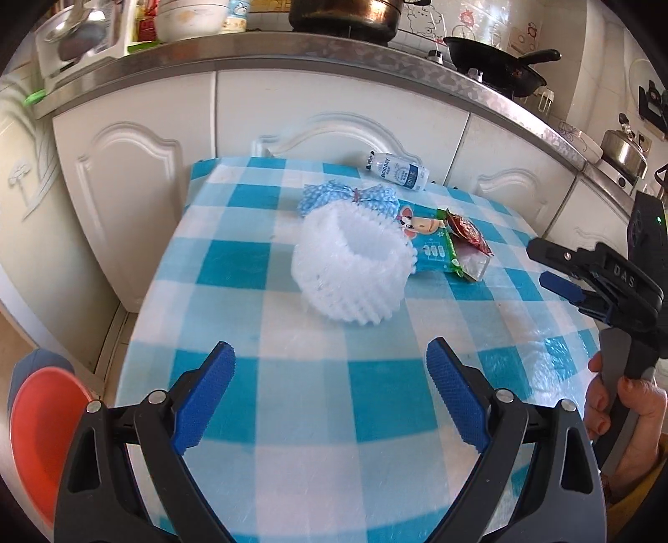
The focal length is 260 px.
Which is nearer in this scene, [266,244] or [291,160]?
[266,244]

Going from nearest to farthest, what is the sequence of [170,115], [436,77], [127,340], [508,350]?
[508,350]
[436,77]
[170,115]
[127,340]

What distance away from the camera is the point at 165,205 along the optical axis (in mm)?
406

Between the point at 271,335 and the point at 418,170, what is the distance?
12.36 inches

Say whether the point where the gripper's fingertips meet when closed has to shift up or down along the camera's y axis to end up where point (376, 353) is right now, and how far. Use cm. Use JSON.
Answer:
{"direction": "down", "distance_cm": 2.1}

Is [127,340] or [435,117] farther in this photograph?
[127,340]

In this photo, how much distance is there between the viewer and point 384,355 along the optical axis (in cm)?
16.9

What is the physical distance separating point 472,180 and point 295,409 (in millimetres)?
495

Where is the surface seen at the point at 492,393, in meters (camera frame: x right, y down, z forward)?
(0.055, 0.041, 0.067)

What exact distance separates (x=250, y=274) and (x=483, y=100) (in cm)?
42.6

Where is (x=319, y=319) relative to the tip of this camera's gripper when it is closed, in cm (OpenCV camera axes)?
(-0.7, -0.1, 5.0)

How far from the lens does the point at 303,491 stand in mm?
98

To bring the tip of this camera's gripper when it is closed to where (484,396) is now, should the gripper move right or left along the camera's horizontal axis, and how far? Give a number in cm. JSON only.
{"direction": "right", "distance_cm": 5.2}

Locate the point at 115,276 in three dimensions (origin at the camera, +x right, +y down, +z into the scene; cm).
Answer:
(-59.5, 1.1, 52.2)

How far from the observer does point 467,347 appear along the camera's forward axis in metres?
0.183

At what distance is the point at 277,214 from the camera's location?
0.261 m

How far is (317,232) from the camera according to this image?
153mm

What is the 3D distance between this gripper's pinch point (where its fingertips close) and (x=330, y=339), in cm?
4.1

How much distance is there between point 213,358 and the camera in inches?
3.61

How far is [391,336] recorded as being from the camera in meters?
0.180

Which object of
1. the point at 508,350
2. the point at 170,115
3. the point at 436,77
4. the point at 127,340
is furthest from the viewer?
the point at 127,340

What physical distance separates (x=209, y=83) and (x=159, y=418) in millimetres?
407

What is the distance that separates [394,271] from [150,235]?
529mm

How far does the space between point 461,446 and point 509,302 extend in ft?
0.585

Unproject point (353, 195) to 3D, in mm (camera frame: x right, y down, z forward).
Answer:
(23, -76, 246)

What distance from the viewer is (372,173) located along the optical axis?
387mm

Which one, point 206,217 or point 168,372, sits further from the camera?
point 206,217
